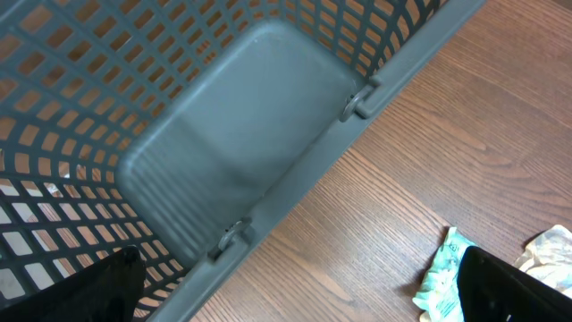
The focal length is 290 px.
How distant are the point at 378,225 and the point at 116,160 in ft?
1.28

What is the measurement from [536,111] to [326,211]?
33.3 cm

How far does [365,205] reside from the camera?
0.41 meters

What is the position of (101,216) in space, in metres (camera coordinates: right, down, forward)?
(-0.220, 0.065, 0.340)

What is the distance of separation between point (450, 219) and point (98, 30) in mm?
483

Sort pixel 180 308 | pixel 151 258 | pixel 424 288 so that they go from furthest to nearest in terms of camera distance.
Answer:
pixel 424 288 → pixel 180 308 → pixel 151 258

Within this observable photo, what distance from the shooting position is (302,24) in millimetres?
431

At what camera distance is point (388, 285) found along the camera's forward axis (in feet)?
1.26

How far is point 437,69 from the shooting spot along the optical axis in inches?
17.35

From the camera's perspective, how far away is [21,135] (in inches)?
12.09

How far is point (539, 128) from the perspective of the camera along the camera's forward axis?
405 millimetres

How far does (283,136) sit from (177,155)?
163 millimetres

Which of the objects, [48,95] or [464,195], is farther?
[464,195]

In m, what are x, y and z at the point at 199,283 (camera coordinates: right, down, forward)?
(-0.043, 0.060, 0.142)

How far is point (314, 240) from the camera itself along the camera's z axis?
40.9 cm

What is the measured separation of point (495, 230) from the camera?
383mm

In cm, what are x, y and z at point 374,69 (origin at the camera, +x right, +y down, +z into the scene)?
(11.5, -12.2, 38.3)

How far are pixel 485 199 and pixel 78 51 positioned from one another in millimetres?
525

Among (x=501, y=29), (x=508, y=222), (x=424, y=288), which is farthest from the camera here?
(x=501, y=29)

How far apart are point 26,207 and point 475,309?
35.6cm

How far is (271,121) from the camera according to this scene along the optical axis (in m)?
0.43

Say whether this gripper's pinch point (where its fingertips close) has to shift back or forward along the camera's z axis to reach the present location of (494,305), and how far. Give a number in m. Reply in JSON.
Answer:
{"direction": "back", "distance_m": 0.020}

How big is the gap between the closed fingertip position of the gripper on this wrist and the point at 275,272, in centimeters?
33.5

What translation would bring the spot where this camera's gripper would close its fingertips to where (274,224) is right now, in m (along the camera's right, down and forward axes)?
(-0.006, -0.002, 0.053)

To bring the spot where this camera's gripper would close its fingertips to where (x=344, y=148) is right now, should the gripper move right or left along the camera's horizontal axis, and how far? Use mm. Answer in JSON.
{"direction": "right", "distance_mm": 31}

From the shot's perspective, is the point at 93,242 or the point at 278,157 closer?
the point at 93,242

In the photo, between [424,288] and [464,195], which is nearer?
[424,288]
